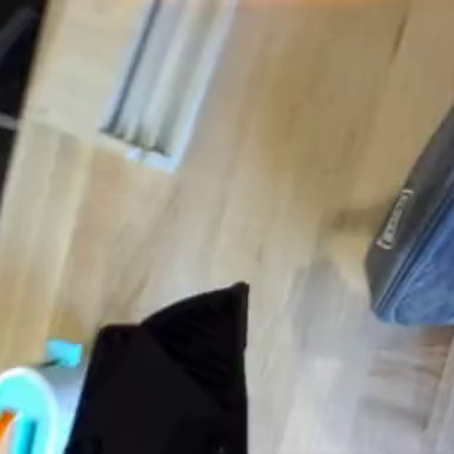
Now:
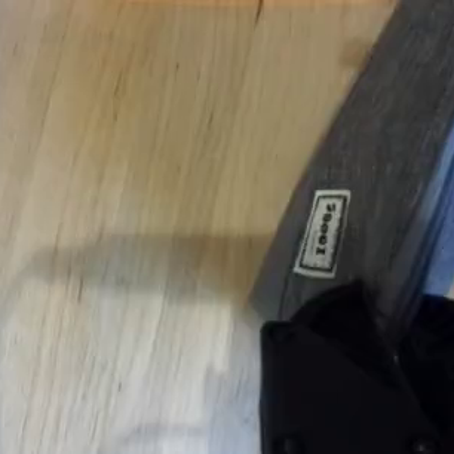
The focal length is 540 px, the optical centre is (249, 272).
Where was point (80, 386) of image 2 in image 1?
[258, 315]
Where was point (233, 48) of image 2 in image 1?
[372, 82]
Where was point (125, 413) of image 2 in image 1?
[284, 335]
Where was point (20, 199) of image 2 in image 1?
[227, 193]
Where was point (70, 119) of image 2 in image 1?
[260, 140]
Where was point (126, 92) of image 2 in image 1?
[296, 120]
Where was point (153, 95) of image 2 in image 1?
[314, 121]
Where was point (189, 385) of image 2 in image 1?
[326, 321]
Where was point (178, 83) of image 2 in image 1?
[331, 111]
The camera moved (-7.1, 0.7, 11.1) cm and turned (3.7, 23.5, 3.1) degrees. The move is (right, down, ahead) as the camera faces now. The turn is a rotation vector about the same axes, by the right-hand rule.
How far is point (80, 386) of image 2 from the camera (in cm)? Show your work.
In image 1: (258, 315)
Lens distortion: small
Without the rotation = (258, 315) rotated by (-3.7, -23.5, -3.1) degrees = (28, 362)
Disparity in x = 28 − 80 = -52 px
Pixels from centre = 28 − 249 = -221 px
Depth = (focal length × move right − pixels from centre × move ahead) / disparity = (540 × (-7.1) − (-221) × 11.1) / (-52) = (-3834 − (-2453.1)) / (-52) = -1380.9 / (-52) = 26.6 cm
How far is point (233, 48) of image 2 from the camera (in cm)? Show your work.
In image 1: (372, 82)
Lens distortion: small
Without the rotation = (372, 82) rotated by (-3.7, -23.5, -3.1) degrees = (138, 121)
Disparity in x = 138 − 233 = -95 px
Pixels from centre = 138 − 249 = -111 px
Depth = (focal length × move right − pixels from centre × move ahead) / disparity = (540 × (-7.1) − (-111) × 11.1) / (-95) = (-3834 − (-1232.1)) / (-95) = -2601.9 / (-95) = 27.4 cm
